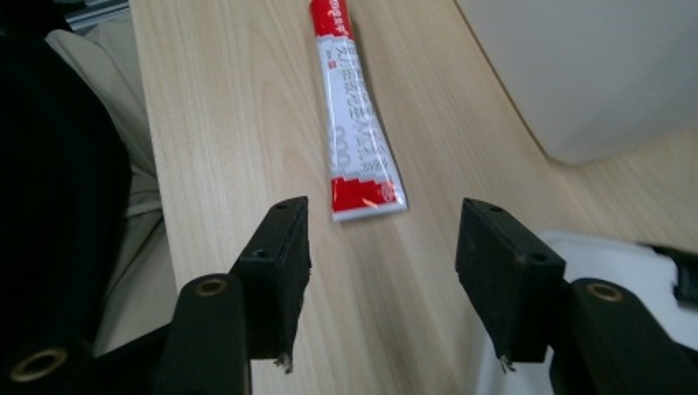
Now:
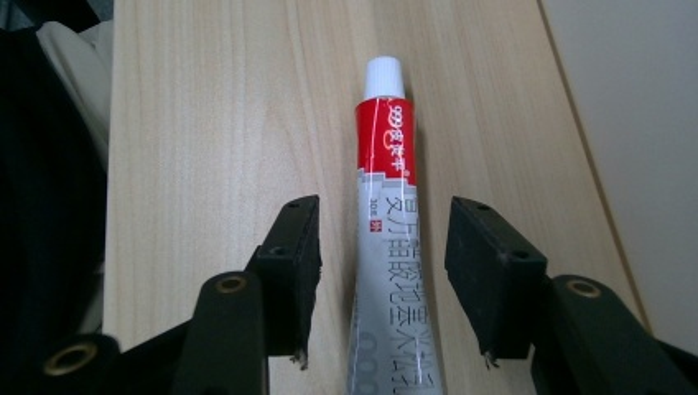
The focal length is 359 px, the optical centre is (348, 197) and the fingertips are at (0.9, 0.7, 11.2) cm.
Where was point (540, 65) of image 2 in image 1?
out of view
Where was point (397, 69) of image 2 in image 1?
out of view
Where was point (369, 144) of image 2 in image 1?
[320, 20]
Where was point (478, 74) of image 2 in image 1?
out of view
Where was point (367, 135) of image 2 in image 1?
[318, 16]
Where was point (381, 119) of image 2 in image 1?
[324, 4]
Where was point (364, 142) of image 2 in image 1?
[316, 19]
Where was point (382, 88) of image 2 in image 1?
out of view
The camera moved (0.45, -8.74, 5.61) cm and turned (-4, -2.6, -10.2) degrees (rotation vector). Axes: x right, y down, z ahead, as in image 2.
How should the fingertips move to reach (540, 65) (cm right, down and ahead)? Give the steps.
In image 1: out of view, so can't triangulate
Depth ≈ 14.4 cm
Right of the camera = (x - centre x) · depth / focal length = (540 - 348) · 14.4 / 359 = 7.7 cm
Down from the camera = (y - centre y) · depth / focal length = (65 - 197) · 14.4 / 359 = -5.3 cm
Offset = (right, down, depth) - fingertips = (7.7, -5.3, 14.4) - (0.9, 0.7, 11.2) = (6.8, -6.0, 3.2) cm
Between the fingers? no
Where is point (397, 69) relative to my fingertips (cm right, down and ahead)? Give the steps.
In image 1: out of view, so can't triangulate
Depth ≈ 12.8 cm
Right of the camera = (x - centre x) · depth / focal length = (397 - 348) · 12.8 / 359 = 1.7 cm
Down from the camera = (y - centre y) · depth / focal length = (69 - 197) · 12.8 / 359 = -4.6 cm
Offset = (right, down, depth) - fingertips = (1.7, -4.6, 12.8) - (0.9, 0.7, 11.2) = (0.8, -5.3, 1.6) cm
Between the fingers? no
